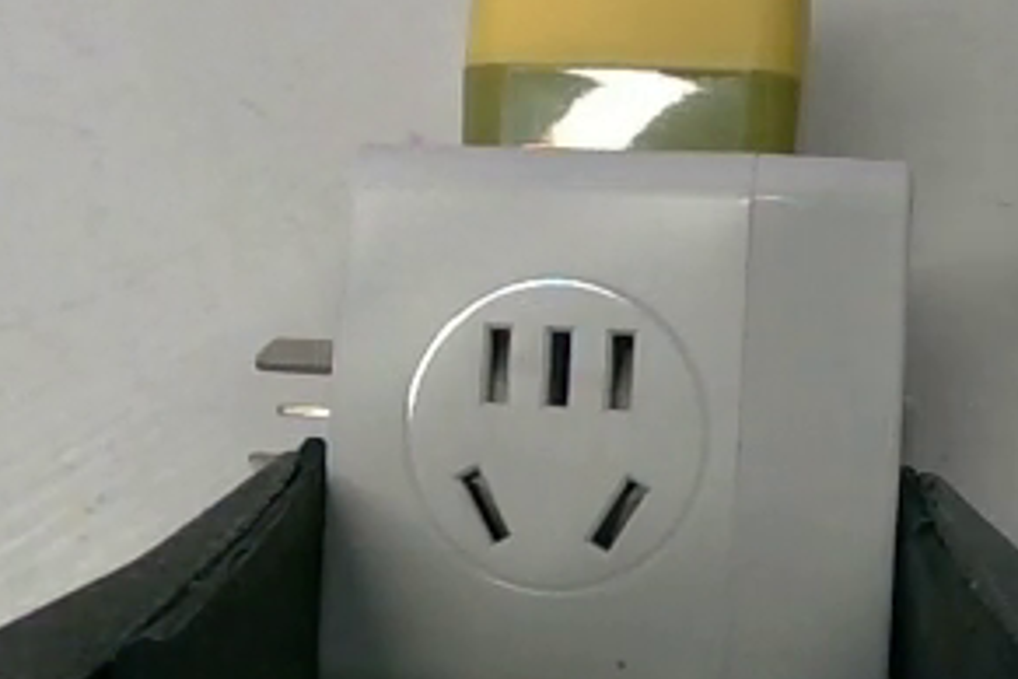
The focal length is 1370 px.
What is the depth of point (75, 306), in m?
0.207
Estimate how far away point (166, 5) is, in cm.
22.4
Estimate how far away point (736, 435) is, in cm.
13.5
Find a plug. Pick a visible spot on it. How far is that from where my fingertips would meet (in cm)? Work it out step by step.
Where the fingertips would meet: pixel (622, 497), depth: about 14.9 cm
Plug: pixel (617, 376), depth: about 13.8 cm
Ahead = object depth - fingertip depth = 13.8 - 14.9 = -1.1 cm
Right of the fingertips: about 0.0 cm
Down from the fingertips: about -1.3 cm
Straight-line distance = sqrt(ahead^2 + right^2 + down^2) = sqrt((-1.1)^2 + 0.0^2 + (-1.3)^2) = 1.7 cm
